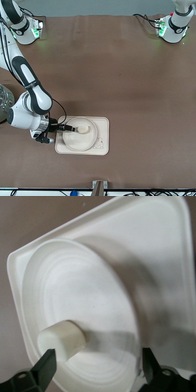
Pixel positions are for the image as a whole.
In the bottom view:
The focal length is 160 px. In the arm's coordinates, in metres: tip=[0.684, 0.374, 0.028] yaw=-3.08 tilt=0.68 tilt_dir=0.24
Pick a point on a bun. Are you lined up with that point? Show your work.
Bun: at (61, 339)
Where the gripper would land if lowered vertically: (111, 343)
Error right in the image ≈ -0.045 m
Error up in the image ≈ 0.006 m
Image right, in the arm's axes = (cos(yaw), sin(yaw)) = (cos(-3.08), sin(-3.08)) = (-0.998, -0.062)
Image up, in the arm's axes = (-sin(yaw), cos(yaw)) = (0.062, -0.998)
Move = error right × image right + error up × image up = -0.045 × (-0.998, -0.062) + 0.006 × (0.062, -0.998) = (0.045, -0.003) m
New position = tip + move = (0.684, 0.374) + (0.045, -0.003) = (0.729, 0.371) m
Distance to move = √(0.045² + (-0.003)²) = 0.045 m
Lined up (within 0.02 m)? 0.045 ≥ 0.02, so no
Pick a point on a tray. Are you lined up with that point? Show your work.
Tray: at (170, 257)
Where the gripper would land if lowered vertically: (111, 343)
Error right in the image ≈ 0.058 m
Error up in the image ≈ 0.096 m
Image right, in the arm's axes = (cos(yaw), sin(yaw)) = (cos(-3.08), sin(-3.08)) = (-0.998, -0.062)
Image up, in the arm's axes = (-sin(yaw), cos(yaw)) = (0.062, -0.998)
Move = error right × image right + error up × image up = 0.058 × (-0.998, -0.062) + 0.096 × (0.062, -0.998) = (-0.052, -0.099) m
New position = tip + move = (0.684, 0.374) + (-0.052, -0.099) = (0.632, 0.275) m
Distance to move = √((-0.052)² + (-0.099)²) = 0.112 m
Lined up (within 0.02 m)? 0.112 ≥ 0.02, so no
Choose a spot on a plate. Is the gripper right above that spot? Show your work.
Plate: at (80, 289)
Where the gripper would land if lowered vertically: (111, 343)
Error right in the image ≈ -0.048 m
Error up in the image ≈ 0.058 m
Image right, in the arm's axes = (cos(yaw), sin(yaw)) = (cos(-3.08), sin(-3.08)) = (-0.998, -0.062)
Image up, in the arm's axes = (-sin(yaw), cos(yaw)) = (0.062, -0.998)
Move = error right × image right + error up × image up = -0.048 × (-0.998, -0.062) + 0.058 × (0.062, -0.998) = (0.052, -0.055) m
New position = tip + move = (0.684, 0.374) + (0.052, -0.055) = (0.736, 0.319) m
Distance to move = √(0.052² + (-0.055)²) = 0.076 m
Lined up (within 0.02 m)? 0.076 ≥ 0.02, so no
